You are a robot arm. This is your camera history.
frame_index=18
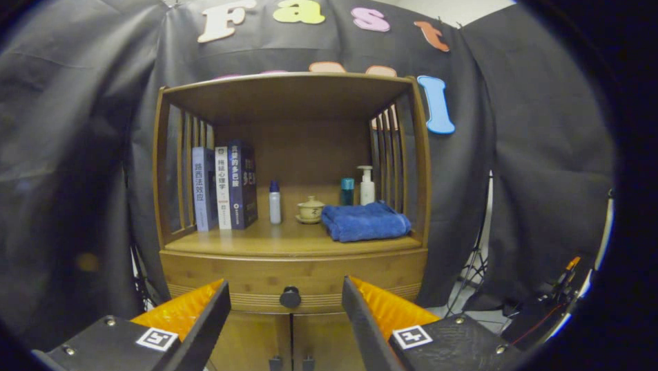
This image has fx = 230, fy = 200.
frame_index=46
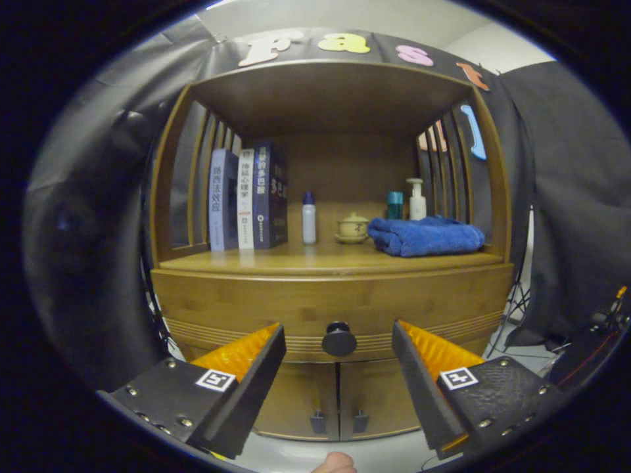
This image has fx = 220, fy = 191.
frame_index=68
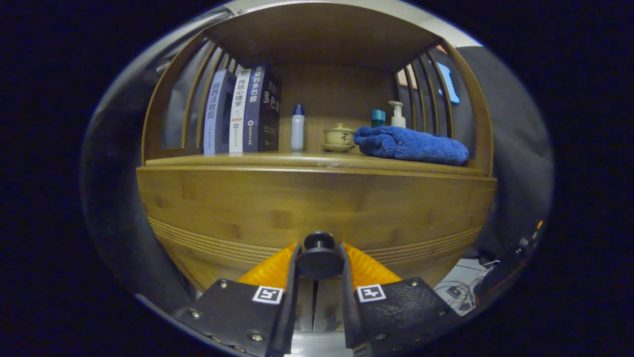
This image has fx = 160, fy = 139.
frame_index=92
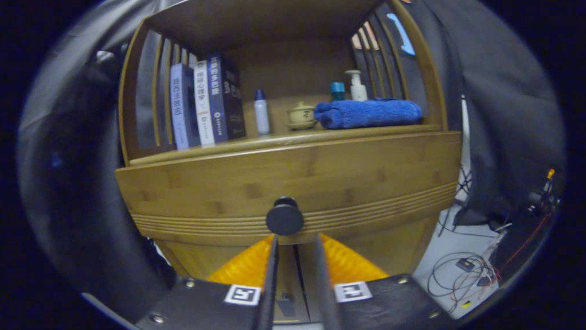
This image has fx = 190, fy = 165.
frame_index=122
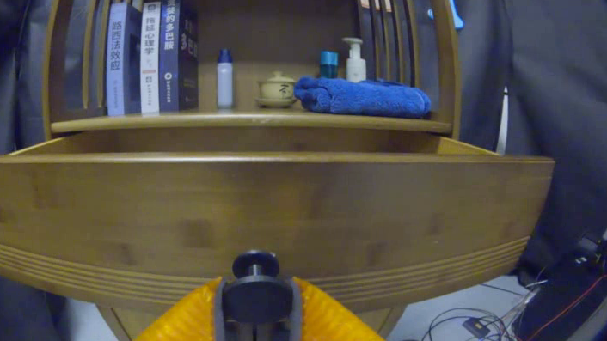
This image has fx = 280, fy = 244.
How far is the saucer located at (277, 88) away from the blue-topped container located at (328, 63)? Roughly 134 mm.
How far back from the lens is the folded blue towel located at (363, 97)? Depth: 356 mm.
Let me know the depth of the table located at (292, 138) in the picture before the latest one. 229 mm.
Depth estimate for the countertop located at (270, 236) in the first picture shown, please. Depth: 501 mm.
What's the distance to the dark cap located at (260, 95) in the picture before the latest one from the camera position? The camera is 452 mm from the dark cap located at (260, 95) in the picture before the latest one.
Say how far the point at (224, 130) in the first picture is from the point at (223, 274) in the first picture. They're about 554 mm apart.
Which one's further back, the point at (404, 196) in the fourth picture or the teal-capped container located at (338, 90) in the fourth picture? The teal-capped container located at (338, 90) in the fourth picture is the farther one.
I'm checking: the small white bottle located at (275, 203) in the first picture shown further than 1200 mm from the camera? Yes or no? No
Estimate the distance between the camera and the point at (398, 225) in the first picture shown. Depth: 461 mm.
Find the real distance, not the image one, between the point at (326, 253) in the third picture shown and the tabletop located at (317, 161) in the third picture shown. They're about 85 mm apart.
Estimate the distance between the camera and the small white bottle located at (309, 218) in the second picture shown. That's 488 mm.
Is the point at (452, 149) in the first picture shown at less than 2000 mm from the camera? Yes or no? Yes
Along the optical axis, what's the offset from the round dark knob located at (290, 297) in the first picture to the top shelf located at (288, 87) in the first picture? 109 mm, approximately.
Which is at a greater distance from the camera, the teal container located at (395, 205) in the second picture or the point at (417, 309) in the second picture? That's the teal container located at (395, 205) in the second picture.
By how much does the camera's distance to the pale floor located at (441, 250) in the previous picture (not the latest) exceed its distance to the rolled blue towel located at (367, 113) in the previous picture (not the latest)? Something like 378 mm.
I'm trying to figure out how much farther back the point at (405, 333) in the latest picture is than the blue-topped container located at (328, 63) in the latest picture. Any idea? Just about 228 mm.
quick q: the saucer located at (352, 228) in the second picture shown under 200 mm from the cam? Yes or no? No
